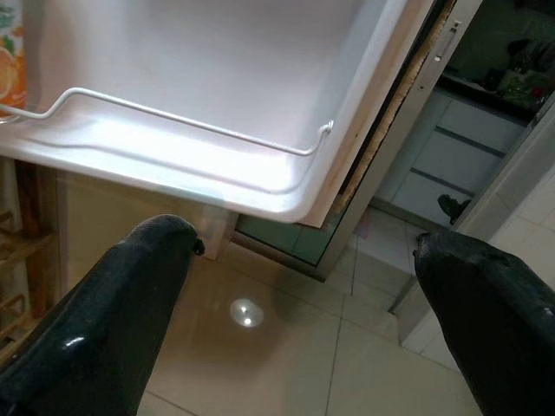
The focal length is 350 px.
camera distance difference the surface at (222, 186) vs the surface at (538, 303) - 212mm
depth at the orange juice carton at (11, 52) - 224mm
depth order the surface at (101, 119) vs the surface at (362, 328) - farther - The surface at (362, 328)
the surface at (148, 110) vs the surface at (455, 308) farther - The surface at (148, 110)
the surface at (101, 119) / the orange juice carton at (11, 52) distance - 65mm
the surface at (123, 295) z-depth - 62mm
